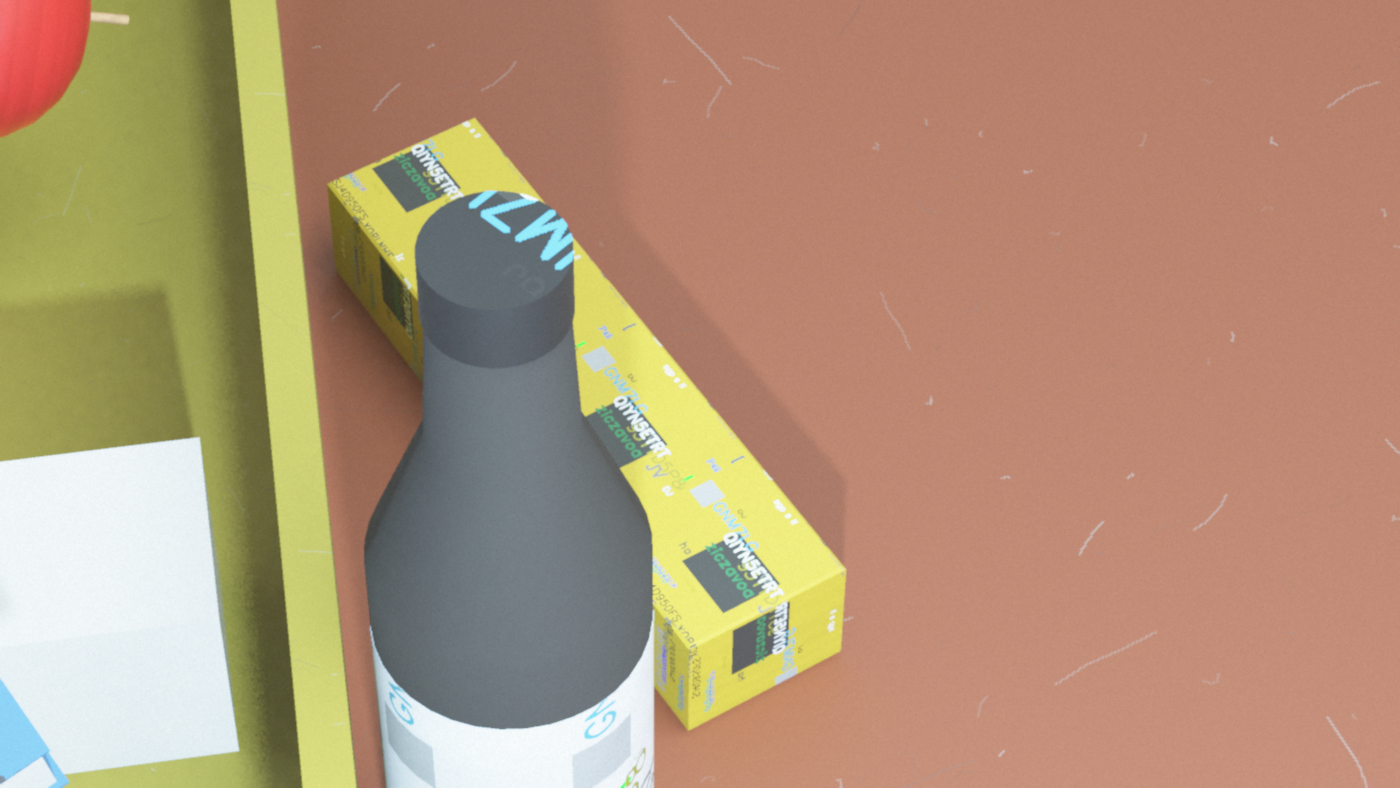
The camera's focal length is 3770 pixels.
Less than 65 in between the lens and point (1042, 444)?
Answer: yes
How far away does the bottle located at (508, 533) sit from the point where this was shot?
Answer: 29.4 in
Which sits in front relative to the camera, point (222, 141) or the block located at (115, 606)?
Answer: the block located at (115, 606)
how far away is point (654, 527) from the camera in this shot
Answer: 36.0 in
